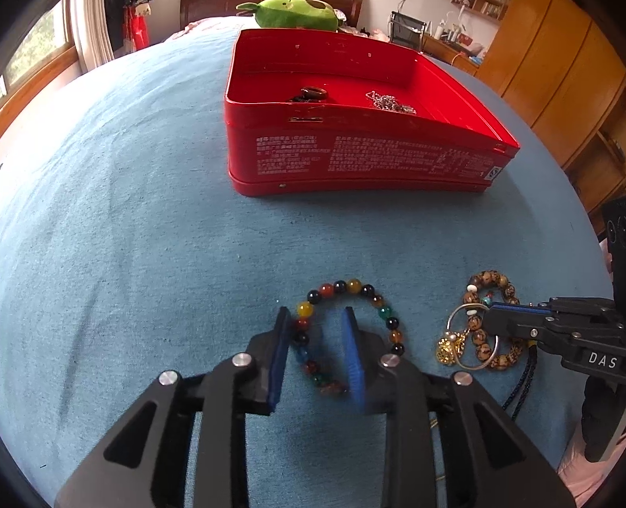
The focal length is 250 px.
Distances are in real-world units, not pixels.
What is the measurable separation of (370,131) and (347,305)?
0.10 meters

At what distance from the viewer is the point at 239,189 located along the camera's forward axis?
0.15m

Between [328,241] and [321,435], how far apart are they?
0.371 ft

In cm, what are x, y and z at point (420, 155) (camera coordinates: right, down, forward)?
(7.5, -6.9, 14.9)

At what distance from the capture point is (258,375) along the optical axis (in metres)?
0.07

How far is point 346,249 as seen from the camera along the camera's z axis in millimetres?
150

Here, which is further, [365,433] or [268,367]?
[365,433]

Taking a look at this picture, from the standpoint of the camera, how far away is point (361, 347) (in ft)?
0.29

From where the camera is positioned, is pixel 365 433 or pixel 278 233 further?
pixel 278 233

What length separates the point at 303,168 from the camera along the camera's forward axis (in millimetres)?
144

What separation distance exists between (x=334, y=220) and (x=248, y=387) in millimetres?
116

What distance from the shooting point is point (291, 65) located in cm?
25.3

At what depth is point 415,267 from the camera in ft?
0.50

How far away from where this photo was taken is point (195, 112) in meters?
0.20

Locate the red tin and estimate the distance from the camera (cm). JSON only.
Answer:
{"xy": [354, 162], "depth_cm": 14.8}

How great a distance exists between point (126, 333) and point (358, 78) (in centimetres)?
38.8

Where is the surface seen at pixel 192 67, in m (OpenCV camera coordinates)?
(-0.183, -0.284, 0.257)

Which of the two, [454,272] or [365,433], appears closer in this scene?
[365,433]
